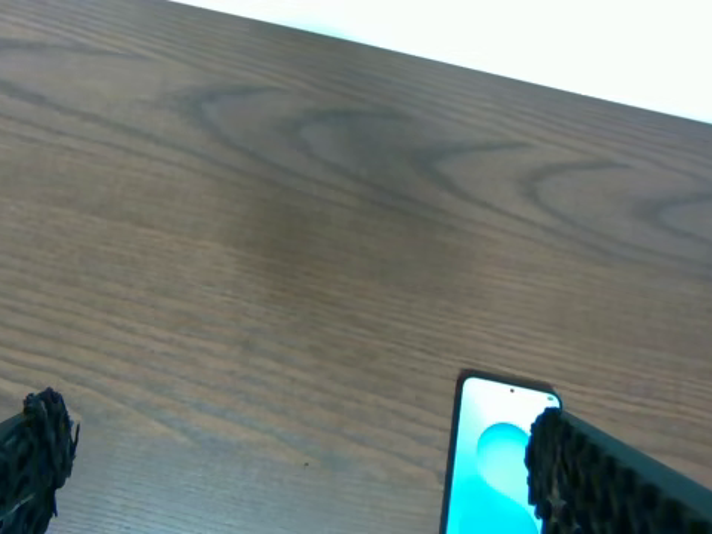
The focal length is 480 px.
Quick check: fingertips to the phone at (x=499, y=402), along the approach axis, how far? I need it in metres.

roughly 0.193 m

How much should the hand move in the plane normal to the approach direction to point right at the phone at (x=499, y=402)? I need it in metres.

right 0.141 m, then down 0.164 m

